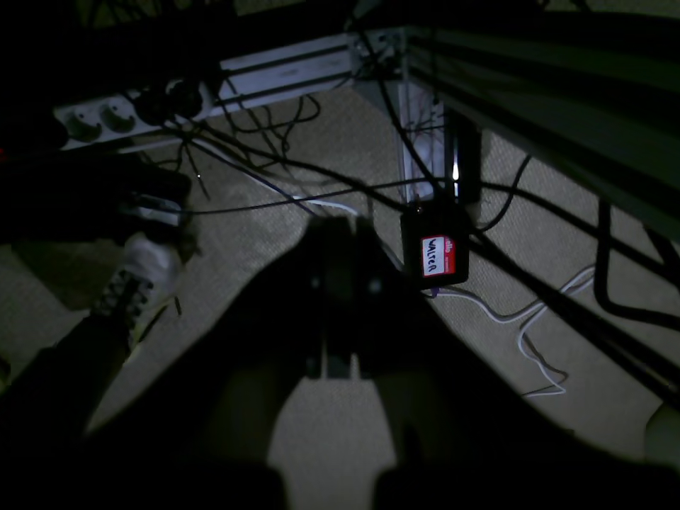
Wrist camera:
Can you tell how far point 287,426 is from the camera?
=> 95.8 cm
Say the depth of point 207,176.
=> 59.9 cm
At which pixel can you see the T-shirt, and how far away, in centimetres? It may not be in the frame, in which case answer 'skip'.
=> skip
